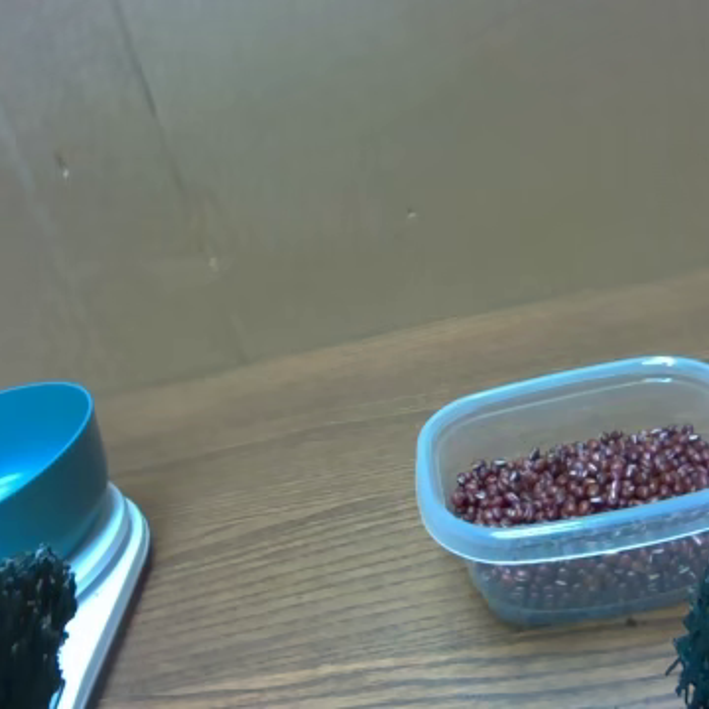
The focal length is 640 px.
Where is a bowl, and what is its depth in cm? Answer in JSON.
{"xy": [623, 558], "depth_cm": 25.9}
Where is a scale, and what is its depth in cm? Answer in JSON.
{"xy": [107, 560], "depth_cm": 36.3}
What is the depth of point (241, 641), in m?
0.329
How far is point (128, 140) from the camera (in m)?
0.555
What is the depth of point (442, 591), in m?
0.328
